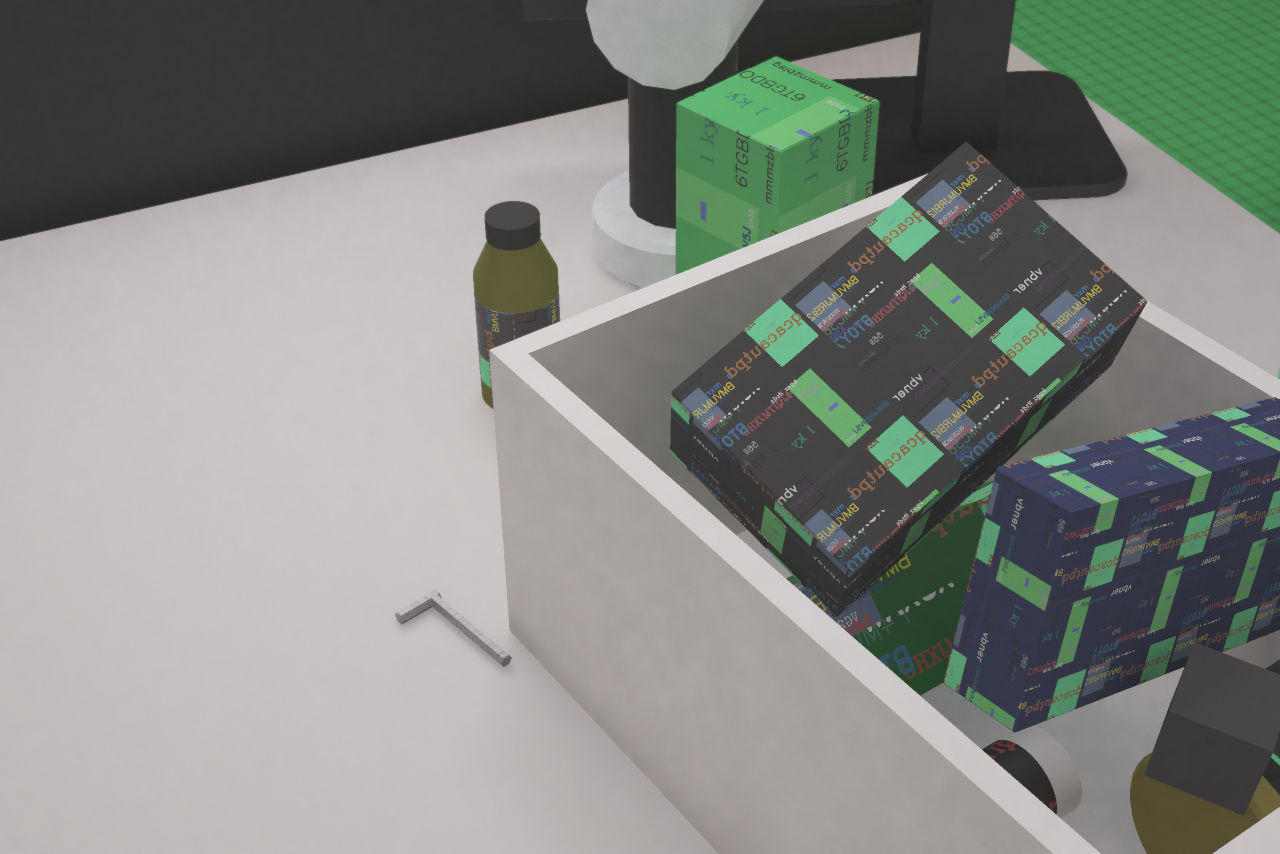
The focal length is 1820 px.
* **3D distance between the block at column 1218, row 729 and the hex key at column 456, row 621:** 37.9cm.
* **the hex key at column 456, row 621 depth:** 89.5cm.
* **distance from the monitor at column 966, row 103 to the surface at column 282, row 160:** 47.2cm.
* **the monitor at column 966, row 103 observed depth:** 122.7cm.
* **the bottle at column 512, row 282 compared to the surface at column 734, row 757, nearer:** The surface at column 734, row 757.
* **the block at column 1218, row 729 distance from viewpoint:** 66.9cm.
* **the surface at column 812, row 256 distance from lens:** 87.0cm.
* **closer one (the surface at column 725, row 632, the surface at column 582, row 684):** The surface at column 725, row 632.
